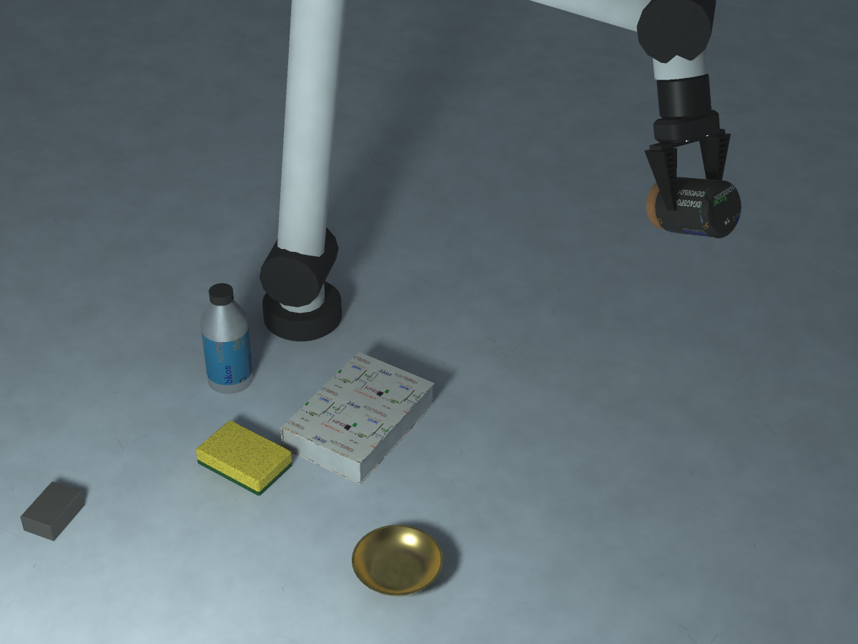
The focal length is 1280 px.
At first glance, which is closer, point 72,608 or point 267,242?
point 72,608

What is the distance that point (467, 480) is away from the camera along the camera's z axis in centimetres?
154.7

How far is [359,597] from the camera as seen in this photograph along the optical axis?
140.6cm

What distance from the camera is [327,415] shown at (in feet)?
5.188

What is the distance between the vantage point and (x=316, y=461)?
5.136 feet

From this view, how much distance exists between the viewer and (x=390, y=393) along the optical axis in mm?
1614

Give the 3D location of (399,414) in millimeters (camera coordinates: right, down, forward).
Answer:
(-37, 115, 1584)

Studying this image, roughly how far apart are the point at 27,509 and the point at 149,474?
150mm

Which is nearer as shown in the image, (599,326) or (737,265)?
(599,326)

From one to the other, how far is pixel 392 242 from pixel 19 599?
78.7cm

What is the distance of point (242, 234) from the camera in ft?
6.379

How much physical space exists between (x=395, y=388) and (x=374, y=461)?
11.2cm

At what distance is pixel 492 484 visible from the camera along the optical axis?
1542mm

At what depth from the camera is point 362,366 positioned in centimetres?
165.4

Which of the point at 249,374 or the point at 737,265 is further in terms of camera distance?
the point at 737,265

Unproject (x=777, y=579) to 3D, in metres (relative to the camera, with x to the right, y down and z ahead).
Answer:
(0.390, 0.289, 1.434)

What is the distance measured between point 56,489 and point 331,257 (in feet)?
1.561
